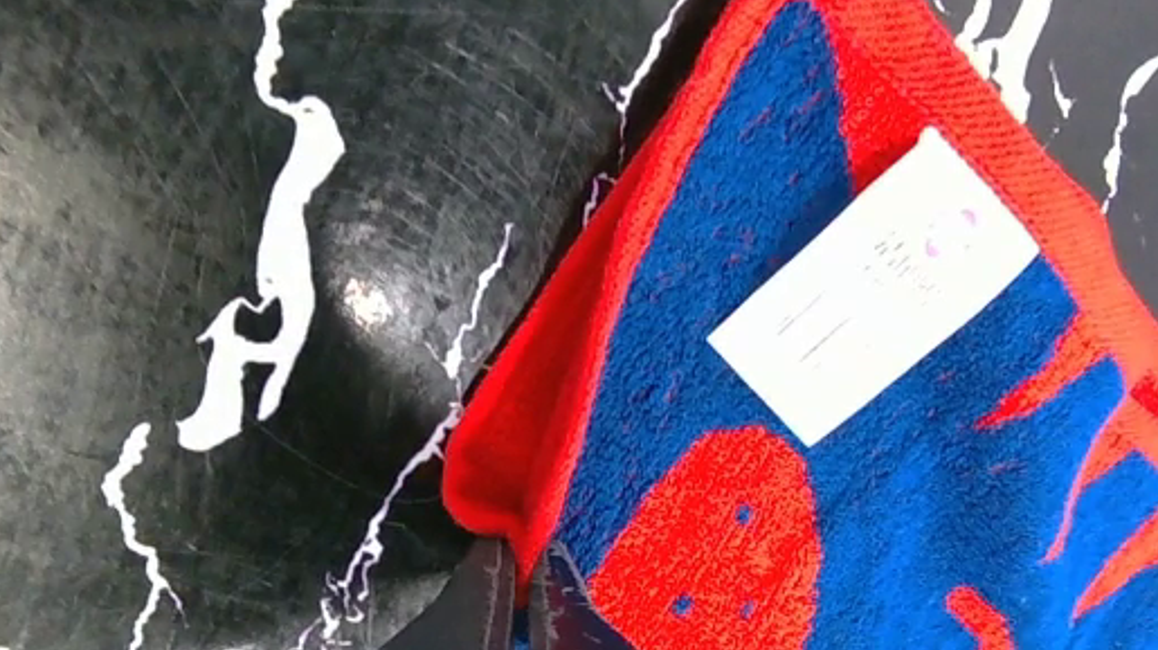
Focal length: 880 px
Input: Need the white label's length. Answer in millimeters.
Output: 52 millimetres or so.
